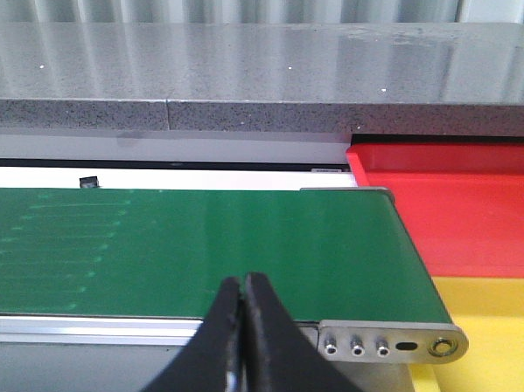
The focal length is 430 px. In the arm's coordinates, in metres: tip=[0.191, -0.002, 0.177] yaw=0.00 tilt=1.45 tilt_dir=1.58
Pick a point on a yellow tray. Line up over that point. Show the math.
Yellow tray: at (480, 342)
Spot straight below the gripper: below the image
Gap right in the image ~ 0.158 m
Gap up in the image ~ 0.138 m
Image right, in the arm's axes = (cos(yaw), sin(yaw)) = (cos(0.00), sin(0.00)) = (1.000, 0.000)
Image up, in the arm's axes = (-sin(yaw), cos(yaw)) = (0.000, 1.000)
Move = gap right * image right + gap up * image up = 0.158 * (1.000, 0.000) + 0.138 * (0.000, 1.000) = (0.158, 0.138) m
Target = tip + move = (0.191, -0.002) + (0.158, 0.138) = (0.349, 0.136) m
Length of the move = sqrt(0.158**2 + 0.138**2) = 0.210 m
Lined up to begin with (within 0.02 m)? 0.210 >= 0.02, so no
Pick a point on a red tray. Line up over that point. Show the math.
Red tray: at (454, 206)
Spot straight below the gripper: below the image
Gap right in the image ~ 0.220 m
Gap up in the image ~ 0.328 m
Image right, in the arm's axes = (cos(yaw), sin(yaw)) = (cos(0.00), sin(0.00)) = (1.000, 0.000)
Image up, in the arm's axes = (-sin(yaw), cos(yaw)) = (0.000, 1.000)
Move = gap right * image right + gap up * image up = 0.220 * (1.000, 0.000) + 0.328 * (0.000, 1.000) = (0.220, 0.328) m
Target = tip + move = (0.191, -0.002) + (0.220, 0.328) = (0.411, 0.326) m
Length of the move = sqrt(0.220**2 + 0.328**2) = 0.395 m
Lined up to begin with (within 0.02 m)? 0.395 >= 0.02, so no
